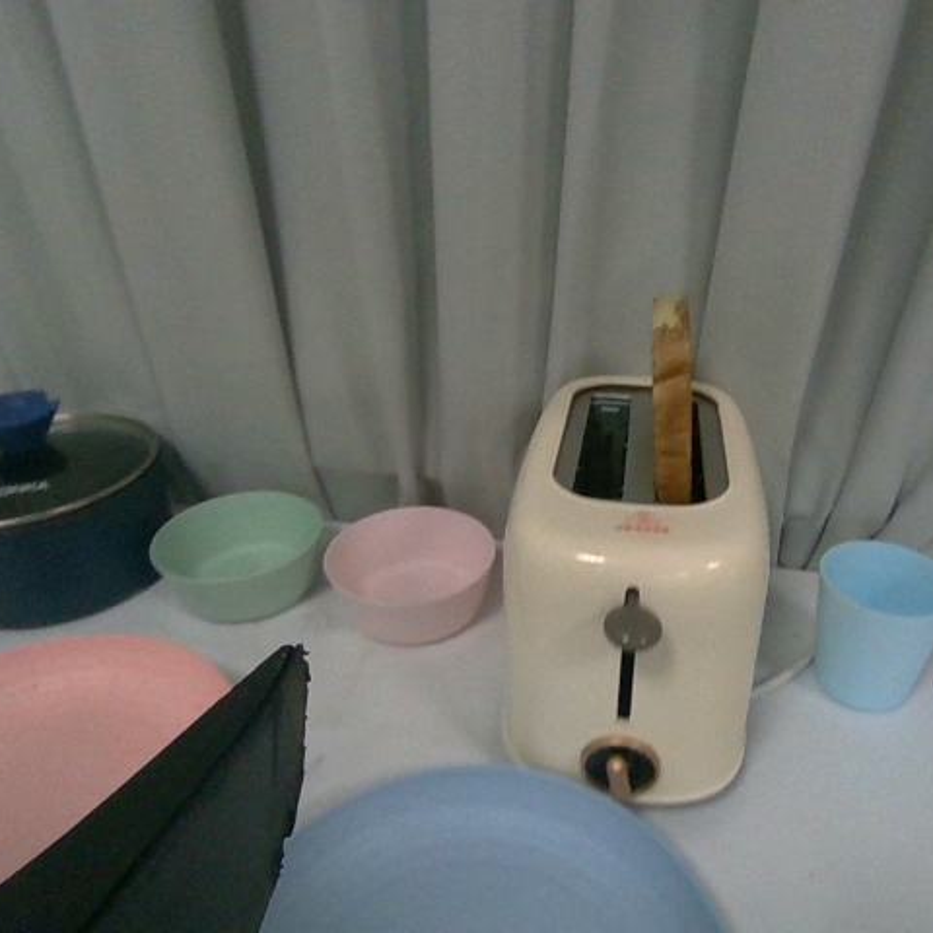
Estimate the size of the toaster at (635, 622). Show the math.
Real size ≈ 25.2 cm
Opposite edges: (633, 801), (638, 378)
Size in the image = sqrt((638 - 633)^2 + (801 - 378)^2) = 423 px
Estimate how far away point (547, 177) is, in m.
0.451
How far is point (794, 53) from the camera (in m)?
0.386
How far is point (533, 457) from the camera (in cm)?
41.3
